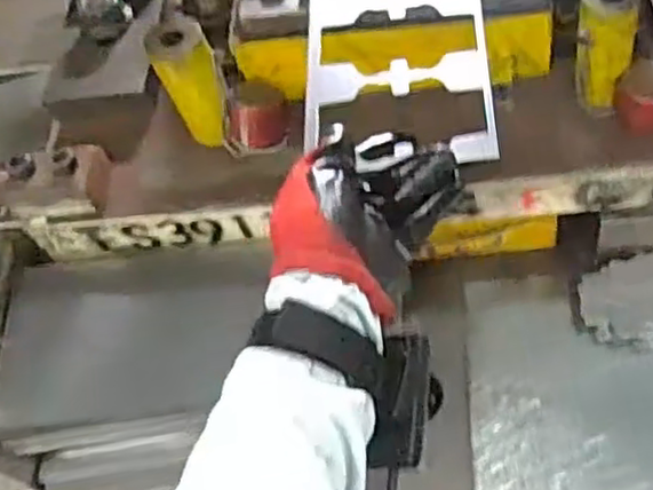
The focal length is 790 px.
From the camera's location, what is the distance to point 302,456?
1.152ft

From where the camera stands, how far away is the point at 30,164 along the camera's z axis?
60.3 centimetres

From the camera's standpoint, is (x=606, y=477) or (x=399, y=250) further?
(x=606, y=477)

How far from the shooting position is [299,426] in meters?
0.358

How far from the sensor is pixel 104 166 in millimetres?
608

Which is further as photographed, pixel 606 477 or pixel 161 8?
pixel 161 8

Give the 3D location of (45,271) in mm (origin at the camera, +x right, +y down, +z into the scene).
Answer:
(-205, 19, 641)

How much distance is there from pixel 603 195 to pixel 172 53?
0.324 meters

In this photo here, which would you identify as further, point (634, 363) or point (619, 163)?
point (634, 363)

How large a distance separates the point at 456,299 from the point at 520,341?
0.211 feet

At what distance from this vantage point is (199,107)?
58.9 cm

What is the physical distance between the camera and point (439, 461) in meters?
0.597

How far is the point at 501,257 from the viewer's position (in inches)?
26.13

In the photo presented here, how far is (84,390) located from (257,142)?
0.714 feet

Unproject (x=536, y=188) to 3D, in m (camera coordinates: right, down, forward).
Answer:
(0.156, -0.042, 0.566)

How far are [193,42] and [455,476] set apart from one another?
1.199 ft

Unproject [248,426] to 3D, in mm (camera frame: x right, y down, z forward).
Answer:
(-32, 79, 361)

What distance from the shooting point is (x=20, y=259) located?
0.636 meters

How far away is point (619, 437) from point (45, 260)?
0.458 m

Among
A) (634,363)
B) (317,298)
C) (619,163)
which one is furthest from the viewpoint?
(634,363)

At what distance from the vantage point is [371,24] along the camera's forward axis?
0.554 metres

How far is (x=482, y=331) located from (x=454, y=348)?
0.087 feet

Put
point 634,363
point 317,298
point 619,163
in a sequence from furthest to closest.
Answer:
point 634,363
point 619,163
point 317,298
